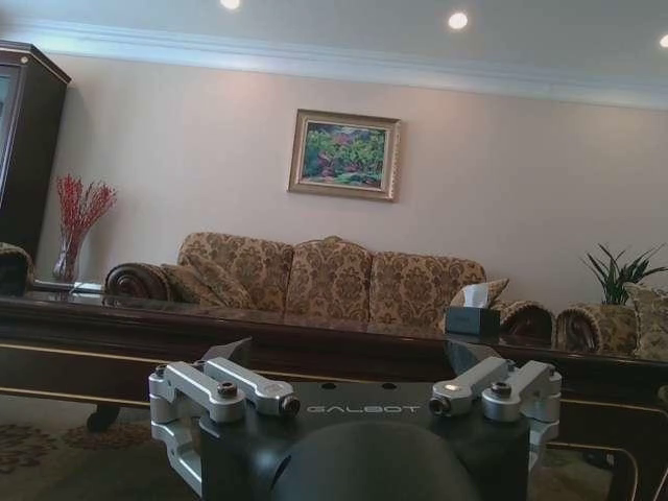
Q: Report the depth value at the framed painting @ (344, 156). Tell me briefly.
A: From the viewpoint of this photo, the framed painting @ (344, 156) is 120.3 in away.
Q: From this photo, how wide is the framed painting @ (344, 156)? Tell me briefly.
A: For the framed painting @ (344, 156), the width is 31.0 in.
